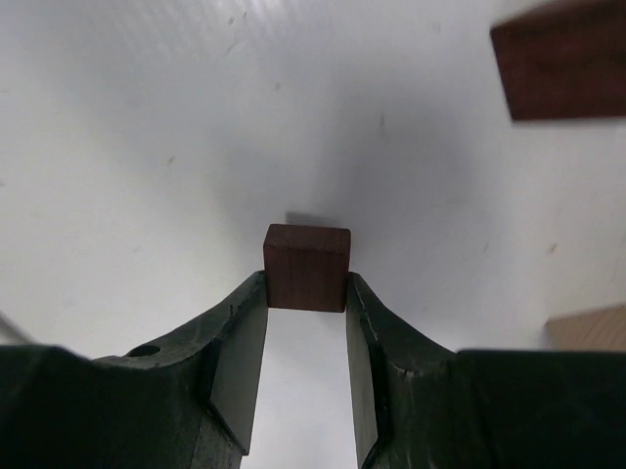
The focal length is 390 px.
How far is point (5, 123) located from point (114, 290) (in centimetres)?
8.7

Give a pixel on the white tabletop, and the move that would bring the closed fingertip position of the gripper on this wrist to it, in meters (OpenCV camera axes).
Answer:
(147, 117), offset (-0.055, -0.058, -0.017)

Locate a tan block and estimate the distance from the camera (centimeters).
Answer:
(591, 327), 14.6 centimeters

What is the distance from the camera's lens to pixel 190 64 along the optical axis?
0.12 metres

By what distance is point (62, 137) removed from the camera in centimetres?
14.3

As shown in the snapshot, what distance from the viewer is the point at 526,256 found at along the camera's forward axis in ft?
0.47

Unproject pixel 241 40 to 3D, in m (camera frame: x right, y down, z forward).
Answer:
(-0.024, -0.057, 0.113)

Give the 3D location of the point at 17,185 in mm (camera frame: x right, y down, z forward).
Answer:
(-128, -20, 160)

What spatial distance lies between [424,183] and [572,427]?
108 millimetres

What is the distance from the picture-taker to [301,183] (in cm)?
13.9

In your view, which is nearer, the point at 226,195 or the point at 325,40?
the point at 325,40

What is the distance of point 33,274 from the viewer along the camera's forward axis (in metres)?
0.19

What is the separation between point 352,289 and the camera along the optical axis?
0.12m

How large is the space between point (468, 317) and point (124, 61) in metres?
0.16

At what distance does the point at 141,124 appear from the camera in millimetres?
134

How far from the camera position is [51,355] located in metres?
0.04

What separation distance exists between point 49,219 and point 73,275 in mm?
34

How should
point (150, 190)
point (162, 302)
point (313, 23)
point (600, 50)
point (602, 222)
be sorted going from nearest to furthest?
point (600, 50), point (313, 23), point (602, 222), point (150, 190), point (162, 302)

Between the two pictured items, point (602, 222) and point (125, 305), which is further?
point (125, 305)
